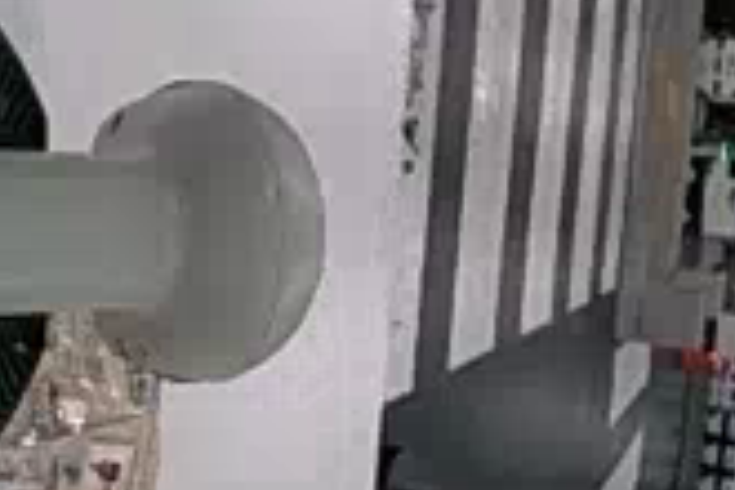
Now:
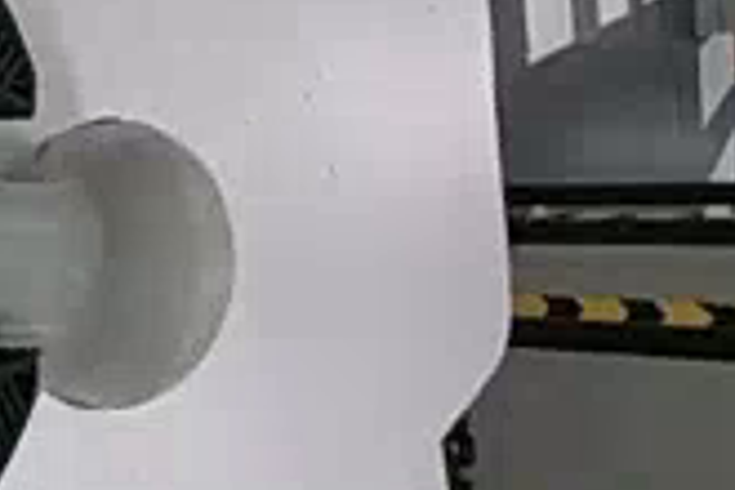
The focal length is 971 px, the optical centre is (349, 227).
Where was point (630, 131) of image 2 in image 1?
[536, 431]
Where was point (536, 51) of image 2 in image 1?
[457, 358]
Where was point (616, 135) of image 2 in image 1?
[522, 436]
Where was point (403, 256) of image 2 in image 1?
out of view
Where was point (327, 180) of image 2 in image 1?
out of view
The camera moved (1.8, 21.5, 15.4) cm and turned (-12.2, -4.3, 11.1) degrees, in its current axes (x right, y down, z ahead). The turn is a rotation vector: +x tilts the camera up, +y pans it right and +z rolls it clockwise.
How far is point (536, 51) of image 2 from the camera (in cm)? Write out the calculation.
In image 1: (457, 358)
Lens distortion: small
Corrected for the turn = (457, 358) rotated by (12.2, 4.3, -11.1) degrees = (534, 121)
Disparity in y = 121 - 51 = 70 px
Pixels from centre = 121 - 227 = -106 px
Depth = (focal length · move down - pixels from centre · move ahead) / disparity = (971 · 21.5 - (-106) · 15.4) / 70 = (20876.5 - (-1632.4)) / 70 = 22508.9 / 70 = 321.6 cm
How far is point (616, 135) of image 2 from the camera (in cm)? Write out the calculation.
In image 1: (522, 436)
Lens distortion: small
Corrected for the turn = (522, 436) rotated by (12.2, 4.3, -11.1) degrees = (611, 185)
Disparity in y = 185 - 135 = 50 px
Pixels from centre = 185 - 227 = -42 px
Depth = (focal length · move down - pixels from centre · move ahead) / disparity = (971 · 21.5 - (-42) · 15.4) / 50 = (20876.5 - (-646.8)) / 50 = 21523.3 / 50 = 430.5 cm
